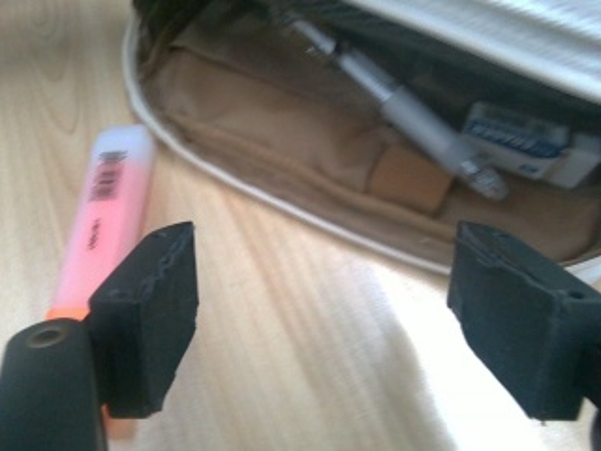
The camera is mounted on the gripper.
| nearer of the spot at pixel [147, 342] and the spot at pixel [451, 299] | The spot at pixel [147, 342]. |
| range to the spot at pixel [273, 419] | 12.8 centimetres. |
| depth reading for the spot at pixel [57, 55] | 21.3 centimetres. |
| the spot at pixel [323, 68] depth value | 17.8 centimetres. |
